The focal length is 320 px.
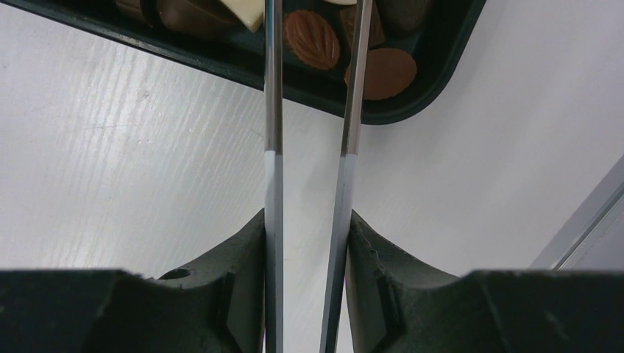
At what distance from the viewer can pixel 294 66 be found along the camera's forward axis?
0.533 feet

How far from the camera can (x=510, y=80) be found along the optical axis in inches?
7.10

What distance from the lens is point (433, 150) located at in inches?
7.54

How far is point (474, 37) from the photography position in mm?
171

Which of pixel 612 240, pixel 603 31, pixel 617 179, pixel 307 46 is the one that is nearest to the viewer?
pixel 307 46

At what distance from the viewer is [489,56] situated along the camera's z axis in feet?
0.575

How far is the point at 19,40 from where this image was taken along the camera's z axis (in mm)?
157

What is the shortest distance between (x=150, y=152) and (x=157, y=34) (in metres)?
0.066

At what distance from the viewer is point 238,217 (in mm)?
197

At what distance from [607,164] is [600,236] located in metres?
0.072

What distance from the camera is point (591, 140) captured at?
0.197 metres

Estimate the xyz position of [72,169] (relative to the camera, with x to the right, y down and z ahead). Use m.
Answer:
(-0.136, -0.005, 0.180)

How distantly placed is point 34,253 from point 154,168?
9.7cm

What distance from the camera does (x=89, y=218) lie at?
19.1 centimetres

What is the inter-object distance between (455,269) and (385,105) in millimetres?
135

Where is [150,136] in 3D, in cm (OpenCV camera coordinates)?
(-8.9, -2.3, 17.7)

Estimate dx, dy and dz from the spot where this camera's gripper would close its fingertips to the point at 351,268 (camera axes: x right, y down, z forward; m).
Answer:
(0.015, 0.014, -0.043)

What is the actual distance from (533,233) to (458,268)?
56 millimetres

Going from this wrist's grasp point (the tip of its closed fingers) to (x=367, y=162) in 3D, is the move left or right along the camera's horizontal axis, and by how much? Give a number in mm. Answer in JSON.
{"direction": "right", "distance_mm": 36}

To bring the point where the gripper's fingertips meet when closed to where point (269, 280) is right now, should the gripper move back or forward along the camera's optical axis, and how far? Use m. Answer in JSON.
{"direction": "back", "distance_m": 0.036}

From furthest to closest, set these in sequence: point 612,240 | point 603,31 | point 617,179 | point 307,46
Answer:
point 612,240
point 617,179
point 603,31
point 307,46

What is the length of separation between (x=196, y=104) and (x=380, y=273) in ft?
0.464

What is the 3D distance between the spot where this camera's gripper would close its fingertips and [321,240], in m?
0.063

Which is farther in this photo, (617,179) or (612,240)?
(612,240)

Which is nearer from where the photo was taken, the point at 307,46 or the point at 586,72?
the point at 307,46

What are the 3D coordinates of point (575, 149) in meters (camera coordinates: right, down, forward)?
(0.166, -0.018, 0.198)

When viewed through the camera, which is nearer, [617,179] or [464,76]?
[464,76]
